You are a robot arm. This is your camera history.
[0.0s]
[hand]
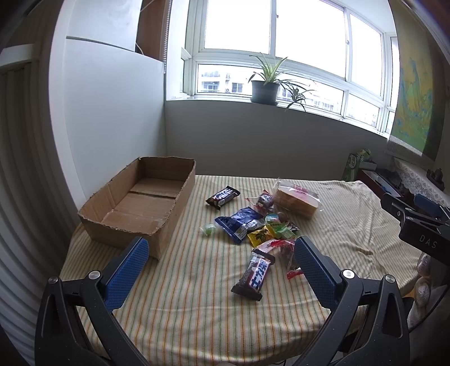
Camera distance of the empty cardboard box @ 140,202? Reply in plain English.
35 centimeters from the camera.
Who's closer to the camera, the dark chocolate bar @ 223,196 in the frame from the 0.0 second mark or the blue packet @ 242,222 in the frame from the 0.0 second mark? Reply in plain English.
The blue packet, by the look of it.
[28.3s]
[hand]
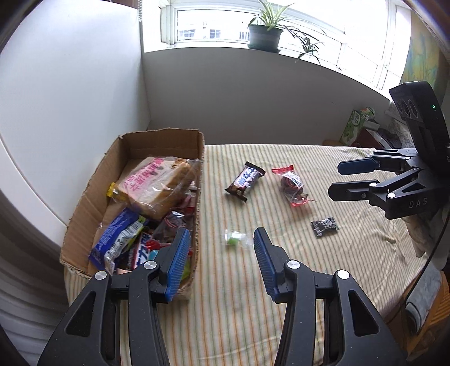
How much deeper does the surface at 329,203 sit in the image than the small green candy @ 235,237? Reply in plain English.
It's 6 centimeters farther away.
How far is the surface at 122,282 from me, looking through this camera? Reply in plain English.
The surface at 122,282 sits about 6 centimeters away.
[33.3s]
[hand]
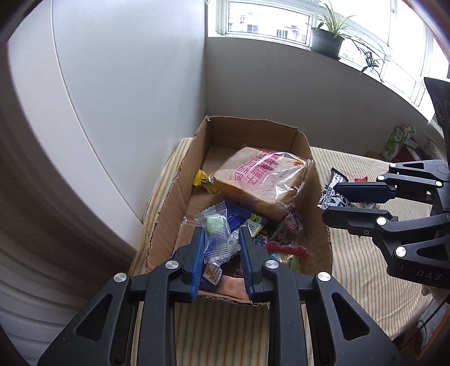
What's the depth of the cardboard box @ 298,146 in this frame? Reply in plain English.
Around 26 centimeters.
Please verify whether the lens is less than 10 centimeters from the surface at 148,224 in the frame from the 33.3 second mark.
no
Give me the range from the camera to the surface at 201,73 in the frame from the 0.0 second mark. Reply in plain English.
That's 131 centimeters.
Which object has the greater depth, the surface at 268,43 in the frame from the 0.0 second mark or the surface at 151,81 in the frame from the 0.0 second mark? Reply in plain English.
The surface at 268,43 in the frame from the 0.0 second mark is further away.
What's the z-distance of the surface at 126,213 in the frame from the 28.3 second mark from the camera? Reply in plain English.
Depth: 22 centimeters.
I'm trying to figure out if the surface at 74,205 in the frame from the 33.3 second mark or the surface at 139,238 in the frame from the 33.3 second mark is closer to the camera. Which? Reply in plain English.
The surface at 74,205 in the frame from the 33.3 second mark is nearer.
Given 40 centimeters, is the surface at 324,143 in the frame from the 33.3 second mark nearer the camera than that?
no
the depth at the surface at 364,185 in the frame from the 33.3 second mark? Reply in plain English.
I'd say 11 centimeters.
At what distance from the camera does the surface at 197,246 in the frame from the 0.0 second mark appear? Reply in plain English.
I'd estimate 27 centimeters.
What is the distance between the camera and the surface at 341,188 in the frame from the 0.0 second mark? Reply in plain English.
It's about 46 centimeters away.
